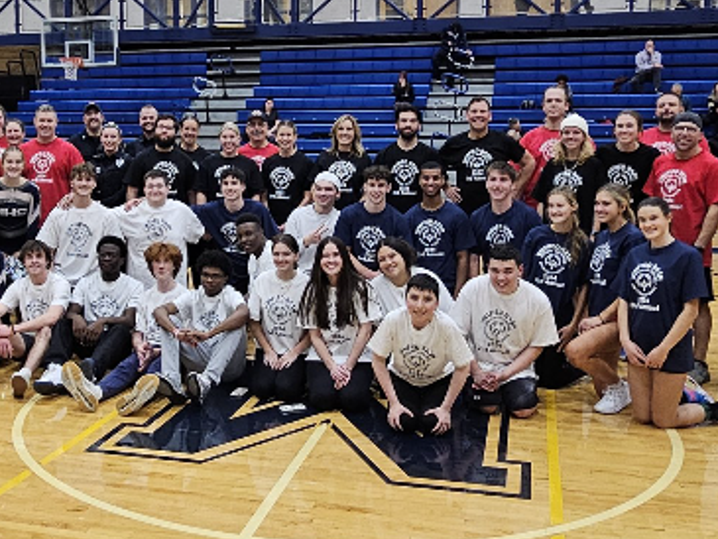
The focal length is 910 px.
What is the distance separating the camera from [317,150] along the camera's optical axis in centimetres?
1561

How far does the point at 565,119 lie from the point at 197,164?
3141 millimetres

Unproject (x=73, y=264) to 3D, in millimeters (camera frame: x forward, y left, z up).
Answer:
(6676, 2148, 34)

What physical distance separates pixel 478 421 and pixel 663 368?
108 cm

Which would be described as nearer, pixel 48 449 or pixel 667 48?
pixel 48 449

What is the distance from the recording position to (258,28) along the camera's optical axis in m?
18.4

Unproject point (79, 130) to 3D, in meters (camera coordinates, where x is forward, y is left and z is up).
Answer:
(17.12, 5.42, 2.69)

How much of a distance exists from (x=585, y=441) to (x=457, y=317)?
3.42ft

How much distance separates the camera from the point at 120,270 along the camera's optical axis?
6.42 meters

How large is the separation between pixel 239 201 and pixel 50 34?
44.2ft

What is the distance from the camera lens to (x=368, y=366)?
5.87m

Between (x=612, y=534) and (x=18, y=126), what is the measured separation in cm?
606

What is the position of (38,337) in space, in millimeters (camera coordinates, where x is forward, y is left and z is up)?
(6139, 2223, -474)

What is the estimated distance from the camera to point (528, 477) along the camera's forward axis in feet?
15.7

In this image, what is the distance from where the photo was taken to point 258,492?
176 inches

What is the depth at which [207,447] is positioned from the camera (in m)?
5.07

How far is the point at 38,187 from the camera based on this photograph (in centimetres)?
737

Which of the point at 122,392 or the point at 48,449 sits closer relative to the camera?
the point at 48,449

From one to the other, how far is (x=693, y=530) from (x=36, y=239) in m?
4.75

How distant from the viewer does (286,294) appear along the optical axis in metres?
6.00

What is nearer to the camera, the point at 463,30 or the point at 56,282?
the point at 56,282

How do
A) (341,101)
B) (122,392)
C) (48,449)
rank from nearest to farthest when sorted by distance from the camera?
(48,449)
(122,392)
(341,101)

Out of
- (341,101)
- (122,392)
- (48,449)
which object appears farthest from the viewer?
(341,101)
